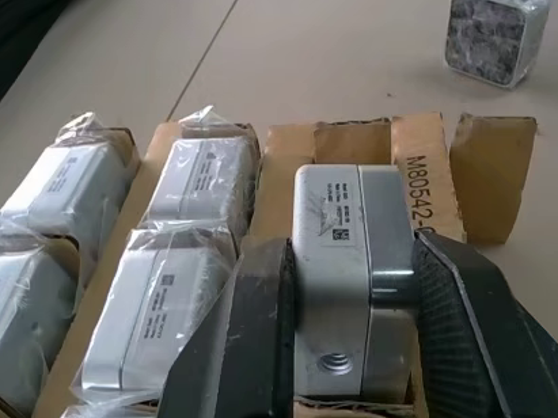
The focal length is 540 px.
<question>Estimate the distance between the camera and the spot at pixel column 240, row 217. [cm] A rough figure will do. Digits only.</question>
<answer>15</answer>
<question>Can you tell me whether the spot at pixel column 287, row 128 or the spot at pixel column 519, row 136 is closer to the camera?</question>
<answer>spot at pixel column 519, row 136</answer>
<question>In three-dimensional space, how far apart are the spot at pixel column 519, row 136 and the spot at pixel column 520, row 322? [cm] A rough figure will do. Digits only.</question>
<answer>11</answer>
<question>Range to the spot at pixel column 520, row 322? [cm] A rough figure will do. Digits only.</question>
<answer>7</answer>
